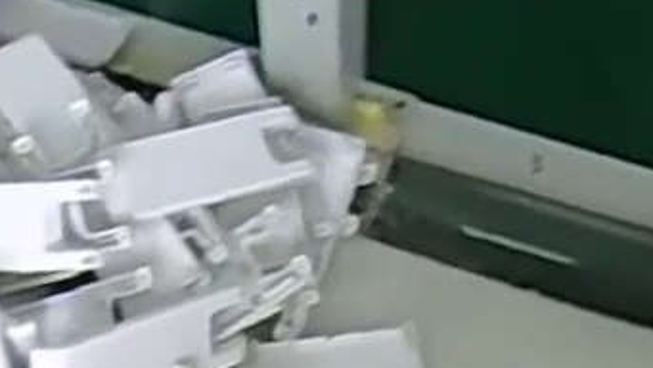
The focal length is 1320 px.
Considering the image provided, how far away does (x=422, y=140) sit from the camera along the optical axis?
2.285ft

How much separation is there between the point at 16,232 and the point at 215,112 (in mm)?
125

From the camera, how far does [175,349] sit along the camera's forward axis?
562mm

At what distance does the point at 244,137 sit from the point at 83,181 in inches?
3.36

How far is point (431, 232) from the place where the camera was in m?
0.659

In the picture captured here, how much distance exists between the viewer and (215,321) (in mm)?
578

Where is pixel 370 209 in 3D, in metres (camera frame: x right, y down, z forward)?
(0.022, 0.013, 0.662)

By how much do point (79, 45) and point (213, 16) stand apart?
0.091 metres

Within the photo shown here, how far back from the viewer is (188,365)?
56.4 cm

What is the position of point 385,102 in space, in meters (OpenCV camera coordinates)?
(0.032, -0.043, 0.703)

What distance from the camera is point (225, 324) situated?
58.2 centimetres

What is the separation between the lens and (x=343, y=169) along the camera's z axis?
0.646 m

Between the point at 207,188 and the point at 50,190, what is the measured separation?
0.238ft

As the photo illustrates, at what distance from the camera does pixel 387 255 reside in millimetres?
629

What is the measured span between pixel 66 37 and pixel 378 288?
0.758ft

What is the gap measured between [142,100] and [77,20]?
0.109 meters

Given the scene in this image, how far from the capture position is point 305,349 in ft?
2.002

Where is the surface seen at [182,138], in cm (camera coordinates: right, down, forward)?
(-6.7, -2.1, 61.6)
